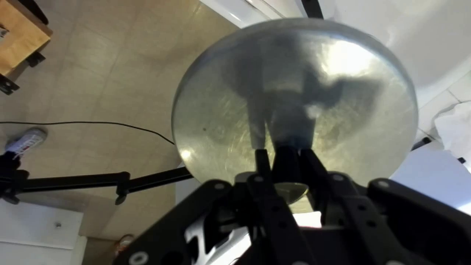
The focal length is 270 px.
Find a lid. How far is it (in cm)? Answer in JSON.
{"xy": [294, 99], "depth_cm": 14.8}
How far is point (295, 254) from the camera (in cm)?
7.4
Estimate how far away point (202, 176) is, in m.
0.19
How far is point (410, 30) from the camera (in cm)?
56.1
